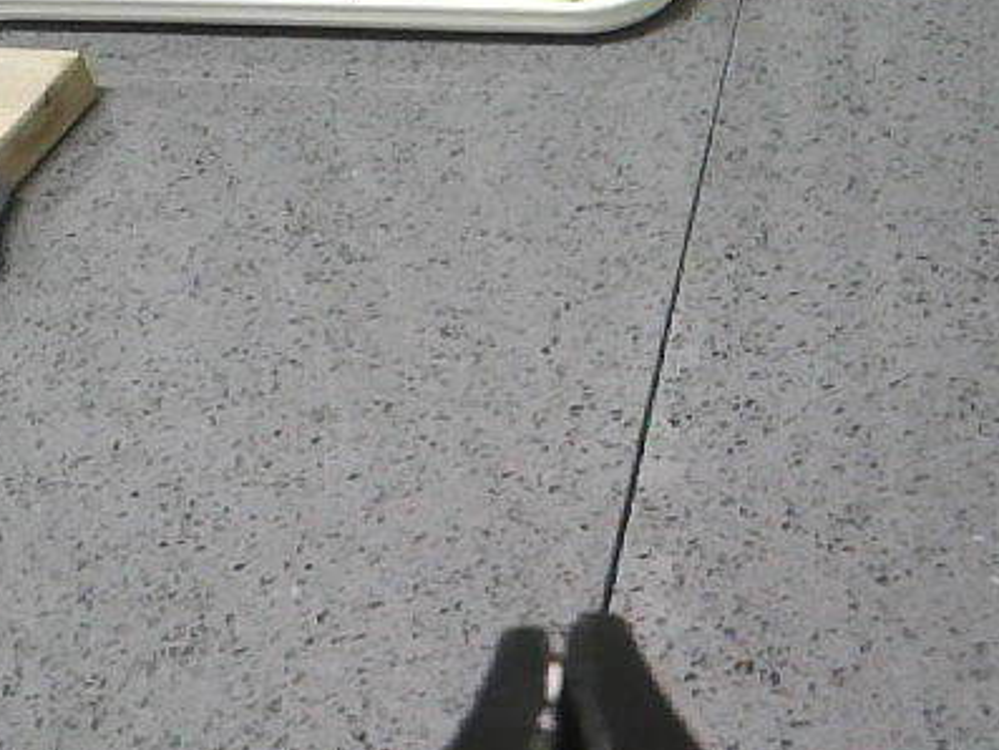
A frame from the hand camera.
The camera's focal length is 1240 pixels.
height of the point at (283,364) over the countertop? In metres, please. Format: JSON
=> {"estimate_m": 0.000}
